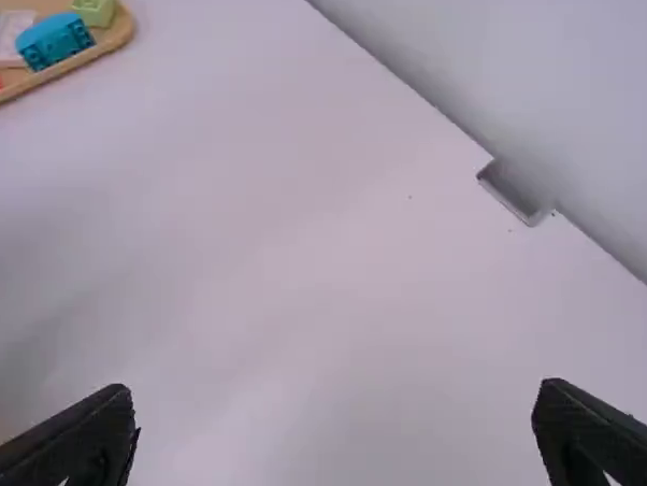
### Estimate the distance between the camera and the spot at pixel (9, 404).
It's roughly 28.7 centimeters from the lens.

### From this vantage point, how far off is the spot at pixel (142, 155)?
About 37.4 centimeters from the camera.

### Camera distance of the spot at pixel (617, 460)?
Close to 6.7 centimeters.

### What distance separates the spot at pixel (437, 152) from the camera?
37.7 centimeters.

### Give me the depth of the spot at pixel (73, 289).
32.2 centimeters.

